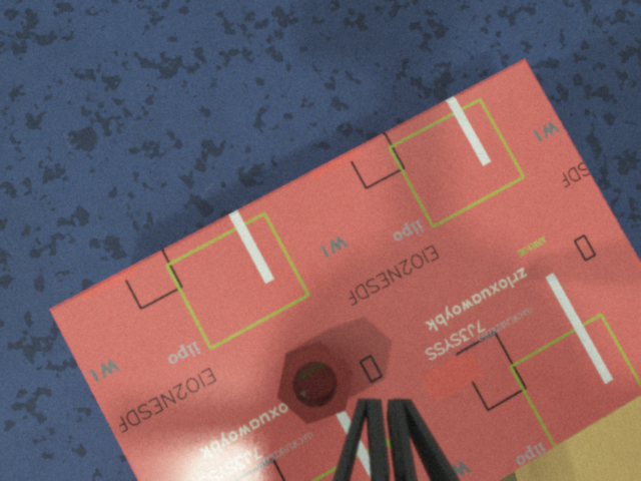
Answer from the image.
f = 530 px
straight-line distance pixel (10, 37) to pixel (393, 255) (metres) = 0.162
camera depth of pixel (232, 452) (metres) = 0.130
camera distance difference pixel (10, 37) vs the nut at (325, 403) (metres) = 0.068
distance from camera to the box at (400, 285) (metres) = 0.135
depth reading for pixel (263, 309) (metres) = 0.133
pixel (529, 118) → the box at (400, 285) length (metres) = 0.055
camera-to-pixel (393, 255) distance (metres) = 0.135
